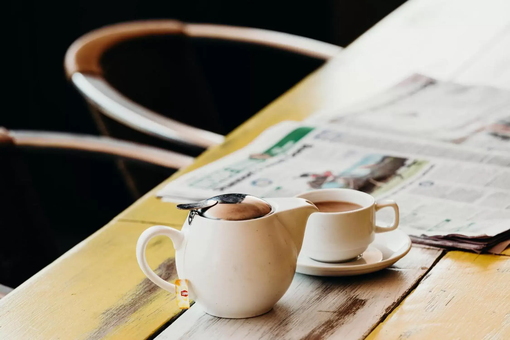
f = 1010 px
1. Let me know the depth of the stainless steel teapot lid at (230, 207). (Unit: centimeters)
About 101.0cm
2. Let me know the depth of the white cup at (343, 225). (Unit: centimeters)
About 109.3cm
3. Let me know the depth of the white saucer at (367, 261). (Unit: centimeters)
About 112.8cm
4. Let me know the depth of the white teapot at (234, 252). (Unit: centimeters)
About 99.3cm
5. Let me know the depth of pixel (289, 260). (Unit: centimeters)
About 102.2cm
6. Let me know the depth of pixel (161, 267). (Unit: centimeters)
About 117.8cm
